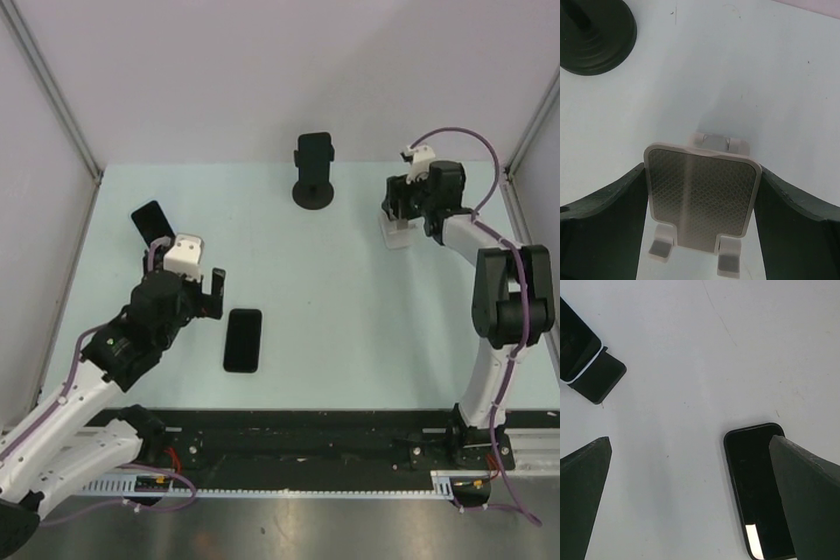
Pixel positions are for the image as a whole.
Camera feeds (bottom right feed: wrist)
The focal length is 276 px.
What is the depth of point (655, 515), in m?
0.331
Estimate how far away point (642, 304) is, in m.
0.435
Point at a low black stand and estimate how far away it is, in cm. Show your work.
Pixel: (600, 379)
Edges: (583, 395), (616, 360)
Span in pixels = sqrt((616 - 583)**2 + (395 - 360)**2) = 48 px
True span ~ 6.8 cm
Depth = focal length * true span / span in pixels = 276 * 6.8 / 48 = 39.1 cm
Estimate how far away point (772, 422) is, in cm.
34.8
